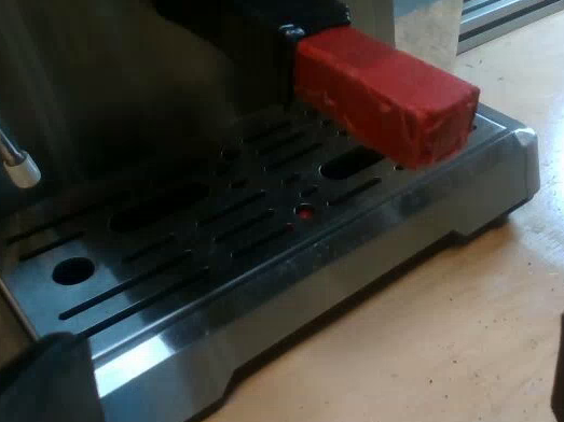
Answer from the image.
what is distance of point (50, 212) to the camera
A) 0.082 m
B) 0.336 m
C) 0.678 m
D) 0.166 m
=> B
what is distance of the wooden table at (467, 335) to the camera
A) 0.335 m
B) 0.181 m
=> A
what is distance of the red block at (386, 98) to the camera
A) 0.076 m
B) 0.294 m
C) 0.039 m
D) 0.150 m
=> D
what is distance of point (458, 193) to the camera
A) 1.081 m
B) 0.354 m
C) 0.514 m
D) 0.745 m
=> B
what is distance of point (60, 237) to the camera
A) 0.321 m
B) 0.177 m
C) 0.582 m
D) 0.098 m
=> A
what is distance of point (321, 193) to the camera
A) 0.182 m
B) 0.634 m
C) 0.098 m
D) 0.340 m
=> D
